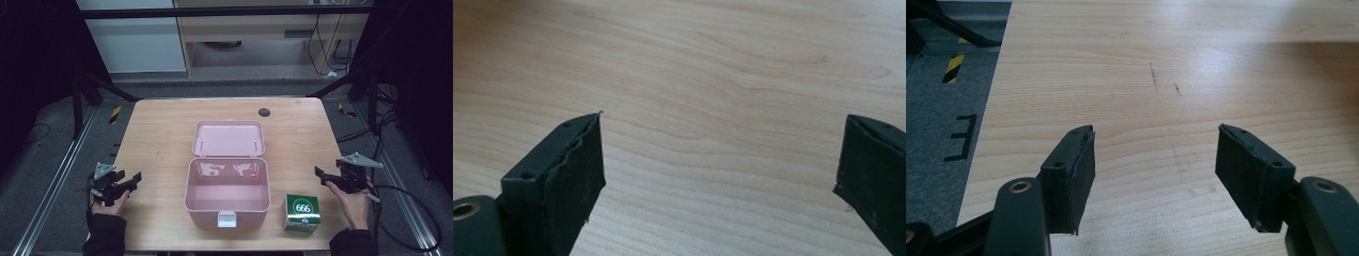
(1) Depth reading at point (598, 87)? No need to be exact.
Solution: 233 millimetres
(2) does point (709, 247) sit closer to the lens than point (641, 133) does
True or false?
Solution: true
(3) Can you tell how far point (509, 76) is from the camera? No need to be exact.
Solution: 246 millimetres
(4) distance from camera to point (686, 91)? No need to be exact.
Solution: 224 millimetres
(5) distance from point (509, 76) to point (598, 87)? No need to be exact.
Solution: 72 millimetres
